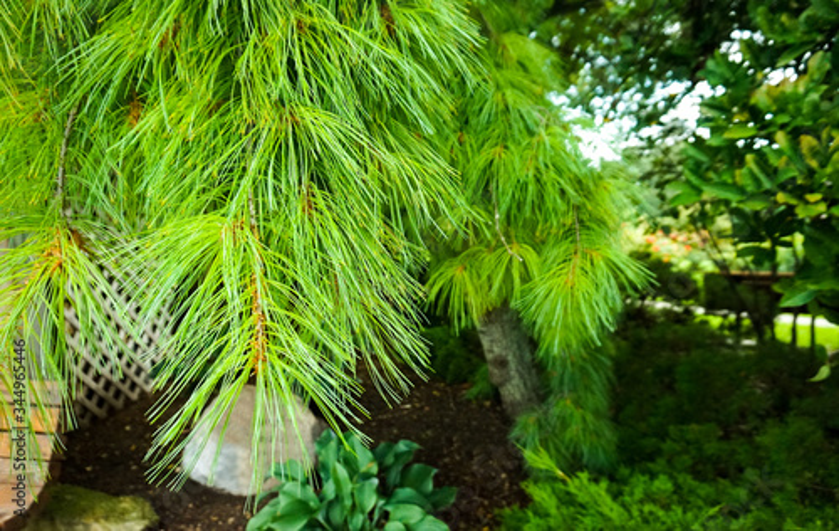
Input: Please compute the straight-line distance between the tree trunk located at (509, 360) and the stone located at (242, 442).
Output: About 2.9 ft
Input: is the stone located at (242, 442) further away than 5 ft from cam
Output: Yes
Input: Would you say the tree trunk located at (509, 360) or the pine branch located at (62, 165) is farther from the camera?
Output: The tree trunk
Input: What's the depth of the spot at pixel (702, 389) in this frame?
Output: About 9.5 ft
Input: Tell me how far into the scene the spot at pixel (272, 101) sits, measured from the camera.
Output: About 4.1 ft
Input: Estimate, in the real 3D scene, the distance from the pine branch located at (62, 165) to the spot at pixel (702, 389).
Output: About 7.6 ft
Input: What depth does the camera see the spot at pixel (542, 427) at?
Output: About 7.8 ft
